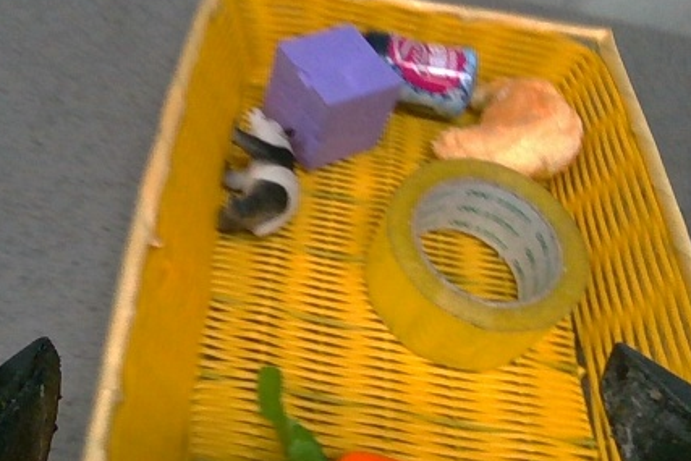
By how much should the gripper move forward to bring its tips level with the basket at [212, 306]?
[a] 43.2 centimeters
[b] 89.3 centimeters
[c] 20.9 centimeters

[c]

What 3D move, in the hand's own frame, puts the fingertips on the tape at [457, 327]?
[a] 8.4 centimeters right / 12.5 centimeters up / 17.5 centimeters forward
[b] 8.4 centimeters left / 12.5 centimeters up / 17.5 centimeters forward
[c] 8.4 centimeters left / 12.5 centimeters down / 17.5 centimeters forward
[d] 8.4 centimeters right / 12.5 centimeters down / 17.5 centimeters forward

[d]

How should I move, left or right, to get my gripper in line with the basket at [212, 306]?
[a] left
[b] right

[a]

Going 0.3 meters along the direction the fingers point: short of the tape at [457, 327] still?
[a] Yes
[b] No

[b]

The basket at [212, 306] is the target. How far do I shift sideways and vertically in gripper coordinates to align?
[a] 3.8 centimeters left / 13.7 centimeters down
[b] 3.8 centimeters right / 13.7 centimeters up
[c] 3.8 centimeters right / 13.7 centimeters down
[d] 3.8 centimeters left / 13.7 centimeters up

[a]

